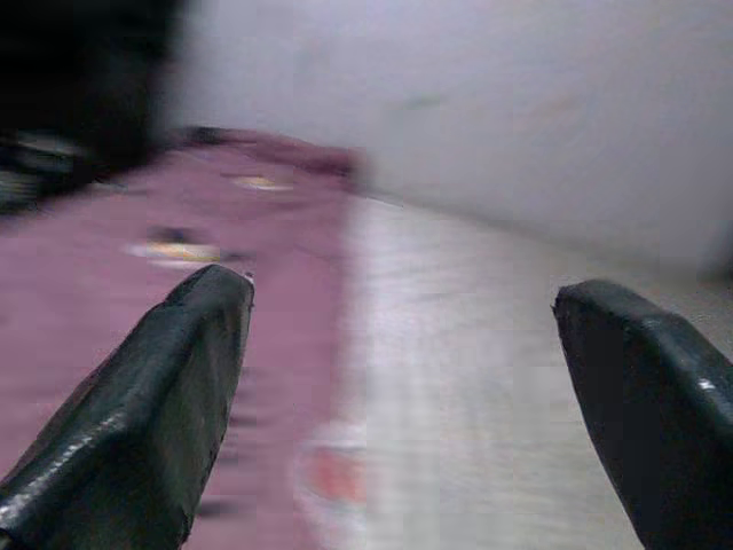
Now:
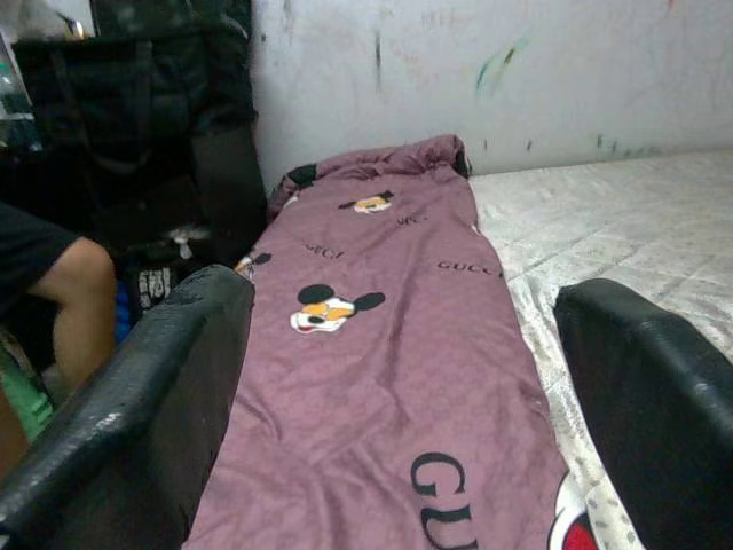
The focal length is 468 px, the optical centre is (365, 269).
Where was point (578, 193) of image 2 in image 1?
[455, 235]
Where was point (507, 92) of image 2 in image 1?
[425, 132]
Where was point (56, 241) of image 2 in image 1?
out of view
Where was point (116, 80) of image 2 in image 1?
out of view
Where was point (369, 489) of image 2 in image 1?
hidden
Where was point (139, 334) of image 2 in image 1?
on the gripper
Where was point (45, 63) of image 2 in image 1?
out of view
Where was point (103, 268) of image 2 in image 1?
out of view
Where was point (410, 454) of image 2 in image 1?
hidden
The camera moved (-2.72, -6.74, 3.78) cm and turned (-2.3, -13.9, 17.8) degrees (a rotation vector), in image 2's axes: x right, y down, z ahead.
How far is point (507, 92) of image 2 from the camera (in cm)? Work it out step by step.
In image 1: (425, 132)
Lens distortion: small
Corrected for the turn = (425, 132) rotated by (2.3, 13.9, -17.8) degrees = (494, 73)
Disparity in y = 73 - 92 = -19 px
Pixels from centre = 73 - 269 = -196 px
Depth = (focal length * move down - pixels from centre * move ahead) / disparity = (468 * (-6.74) - (-196) * 3.78) / (-19) = (-3154.32 - (-740.88)) / (-19) = -2413.44 / (-19) = 127.0 cm
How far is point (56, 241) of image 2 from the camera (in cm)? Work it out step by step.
In image 1: out of view, so can't triangulate
Depth ≈ 89.2 cm
